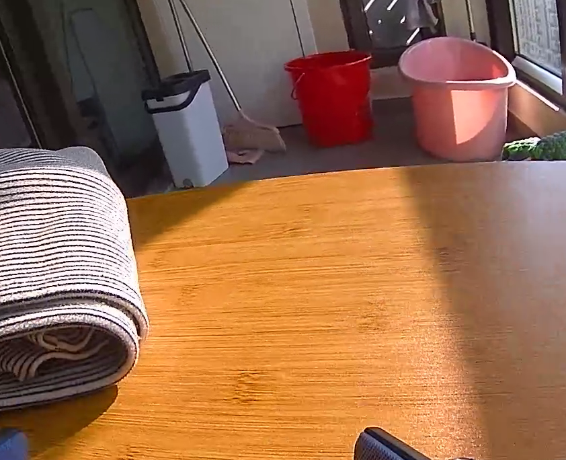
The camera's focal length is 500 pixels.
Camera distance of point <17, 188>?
Approximately 23.4 centimetres
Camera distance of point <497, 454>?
Approximately 14.3 centimetres
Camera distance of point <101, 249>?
Approximately 21.6 centimetres
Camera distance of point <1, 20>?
Approximately 114.1 centimetres
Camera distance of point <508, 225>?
Approximately 26.4 centimetres
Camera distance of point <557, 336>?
Approximately 18.6 centimetres
